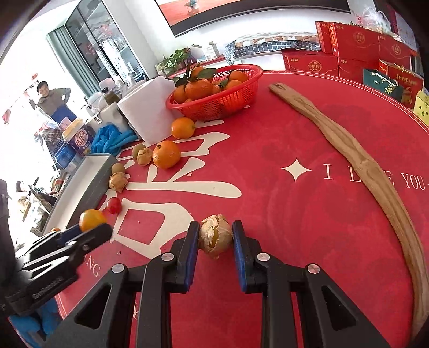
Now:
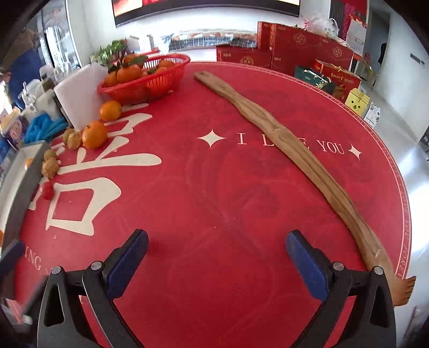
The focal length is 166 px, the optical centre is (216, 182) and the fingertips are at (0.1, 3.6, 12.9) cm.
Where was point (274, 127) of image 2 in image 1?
[362, 158]
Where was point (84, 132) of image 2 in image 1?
[155, 151]
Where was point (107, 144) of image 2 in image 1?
[180, 165]
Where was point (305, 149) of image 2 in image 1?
[392, 189]
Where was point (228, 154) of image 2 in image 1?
[315, 192]
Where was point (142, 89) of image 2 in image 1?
[215, 106]
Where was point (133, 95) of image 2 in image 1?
[206, 112]
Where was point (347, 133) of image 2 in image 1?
[426, 162]
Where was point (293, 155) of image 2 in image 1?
[381, 197]
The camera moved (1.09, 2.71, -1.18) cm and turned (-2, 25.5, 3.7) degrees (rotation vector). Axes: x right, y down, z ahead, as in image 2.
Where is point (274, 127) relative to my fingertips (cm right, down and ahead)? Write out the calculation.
Same point in image 1: (362, 158)
Lens distortion: large, but it mostly cancels out here
With the camera's turn undone = (362, 158) rotated by (2, -25.5, -3.7) degrees = (262, 153)
Shift in y = 153 - 127 = 26 px
Pixels from centre = 153 - 182 = -29 px
Depth = (focal length × move down - pixels from centre × move ahead) / shift = (166 × 2.71 - (-29) × (-1.18)) / 26 = (449.86 - 34.22) / 26 = 415.64 / 26 = 16.0 cm
Right of the camera ≈ 6.2 cm
Down from the camera ≈ -5.9 cm
From the fingertips = (right, down, depth) - fingertips = (6.2, -5.9, 16.0) - (0.1, 3.6, 12.9) = (6.1, -9.5, 3.1) cm
Is that point where the fingertips would close? no
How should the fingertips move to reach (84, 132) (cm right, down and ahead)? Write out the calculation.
Same point in image 1: (155, 151)
Lens distortion: too large to triangulate
Depth ≈ 15.5 cm
Right of the camera ≈ -16.9 cm
Down from the camera ≈ -6.5 cm
From the fingertips = (right, down, depth) - fingertips = (-16.9, -6.5, 15.5) - (0.1, 3.6, 12.9) = (-17.0, -10.1, 2.6) cm
Is that point where the fingertips would close? no
